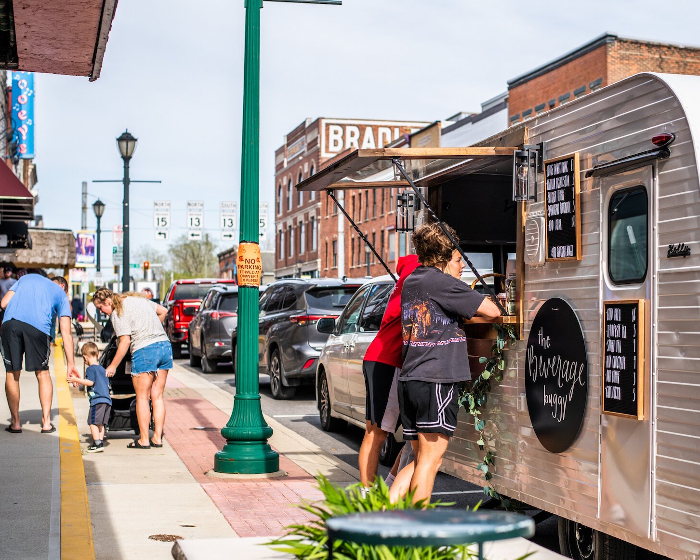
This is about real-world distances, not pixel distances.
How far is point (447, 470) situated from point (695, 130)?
3563 mm

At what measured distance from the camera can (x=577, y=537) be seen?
5592 mm

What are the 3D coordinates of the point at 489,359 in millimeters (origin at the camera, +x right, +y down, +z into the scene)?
(921, 523, 6352)

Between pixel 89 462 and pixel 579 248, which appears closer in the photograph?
pixel 579 248

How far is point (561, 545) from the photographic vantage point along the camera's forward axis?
5.76 m

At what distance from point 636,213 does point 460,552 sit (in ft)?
6.41

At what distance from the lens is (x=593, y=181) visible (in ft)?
17.2

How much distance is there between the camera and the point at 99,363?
10.0 meters

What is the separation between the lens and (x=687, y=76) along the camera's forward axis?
4842mm

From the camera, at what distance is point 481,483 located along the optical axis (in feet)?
21.4

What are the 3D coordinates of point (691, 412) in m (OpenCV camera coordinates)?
(1.53, 0.59, 4.32)

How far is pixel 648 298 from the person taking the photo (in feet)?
15.3

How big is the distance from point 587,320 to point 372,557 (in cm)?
200

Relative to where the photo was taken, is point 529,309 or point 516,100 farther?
point 516,100

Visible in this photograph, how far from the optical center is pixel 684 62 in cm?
3559

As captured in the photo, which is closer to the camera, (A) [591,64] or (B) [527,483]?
(B) [527,483]

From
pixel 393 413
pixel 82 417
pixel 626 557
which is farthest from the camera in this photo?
pixel 82 417

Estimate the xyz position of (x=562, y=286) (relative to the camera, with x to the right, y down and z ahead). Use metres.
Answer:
(1.22, 0.03, 5.50)

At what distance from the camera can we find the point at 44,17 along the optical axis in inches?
235

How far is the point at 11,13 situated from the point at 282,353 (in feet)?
29.0

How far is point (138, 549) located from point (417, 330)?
219cm

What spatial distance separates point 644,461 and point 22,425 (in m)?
8.04

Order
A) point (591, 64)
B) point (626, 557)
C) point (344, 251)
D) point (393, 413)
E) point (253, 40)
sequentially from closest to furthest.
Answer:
point (626, 557), point (393, 413), point (253, 40), point (591, 64), point (344, 251)
